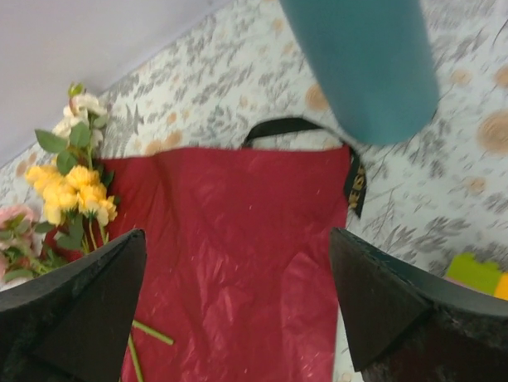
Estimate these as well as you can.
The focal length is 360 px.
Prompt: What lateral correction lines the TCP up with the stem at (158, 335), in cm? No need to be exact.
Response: 10 cm to the left

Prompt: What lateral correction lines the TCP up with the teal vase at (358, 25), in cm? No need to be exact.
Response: 7 cm to the right

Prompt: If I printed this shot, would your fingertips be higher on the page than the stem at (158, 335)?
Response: yes

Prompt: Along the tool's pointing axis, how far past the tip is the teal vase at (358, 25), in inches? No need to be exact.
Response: 5 in

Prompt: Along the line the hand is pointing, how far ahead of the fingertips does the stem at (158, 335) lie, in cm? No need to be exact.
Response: 6 cm

